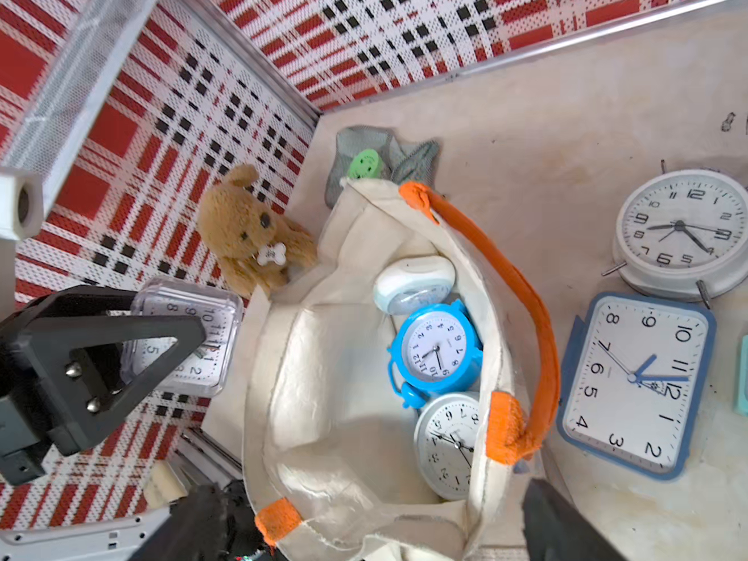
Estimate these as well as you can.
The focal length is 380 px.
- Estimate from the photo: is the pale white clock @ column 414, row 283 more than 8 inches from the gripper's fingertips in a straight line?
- Yes
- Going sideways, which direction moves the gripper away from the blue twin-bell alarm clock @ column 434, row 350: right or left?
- Left
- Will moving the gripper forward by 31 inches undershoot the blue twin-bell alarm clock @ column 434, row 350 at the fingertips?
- No
